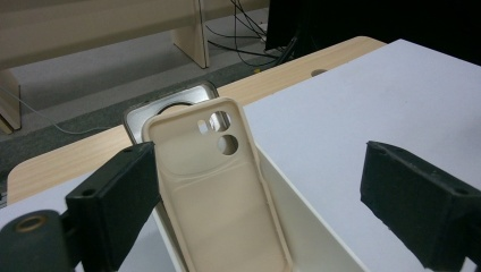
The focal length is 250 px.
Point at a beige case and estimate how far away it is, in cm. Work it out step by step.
Location: (214, 189)
Edge pixels: (167, 211), (263, 180)
Size in pixels = sqrt((263 - 167)^2 + (211 - 180)^2) = 101 px
Actual size: about 8.1 cm
Distance = focal length * actual size / size in pixels = 250 * 8.1 / 101 = 20.0 cm
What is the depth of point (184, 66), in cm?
186.3
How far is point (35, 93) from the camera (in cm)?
164.2
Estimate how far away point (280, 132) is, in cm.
36.1
